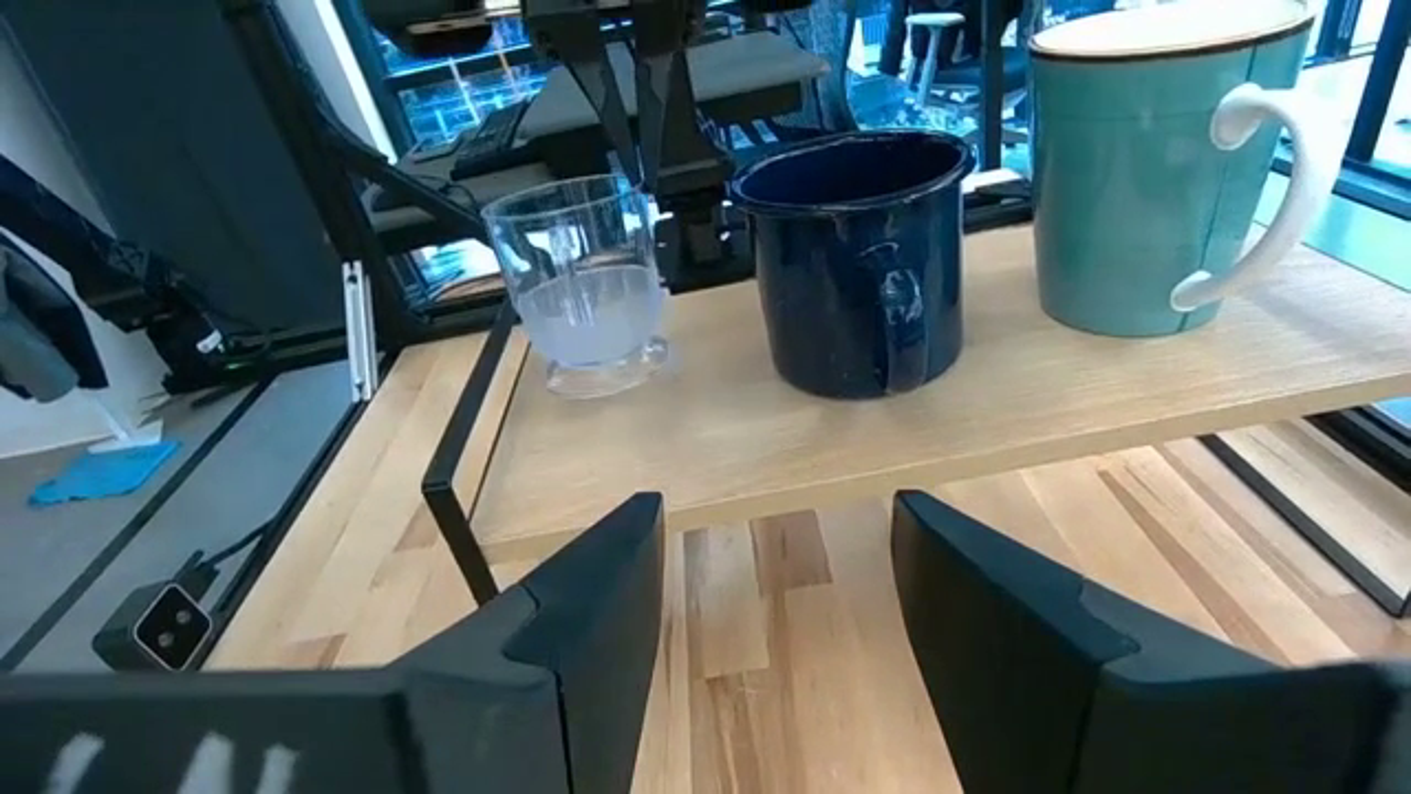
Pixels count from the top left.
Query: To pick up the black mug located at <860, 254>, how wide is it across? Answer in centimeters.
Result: 8.4
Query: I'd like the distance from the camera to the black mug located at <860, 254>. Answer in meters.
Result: 0.266
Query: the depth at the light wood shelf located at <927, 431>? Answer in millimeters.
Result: 286
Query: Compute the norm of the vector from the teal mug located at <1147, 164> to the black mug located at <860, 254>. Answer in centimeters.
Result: 11.4
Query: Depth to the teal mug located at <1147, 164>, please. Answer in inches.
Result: 10.5
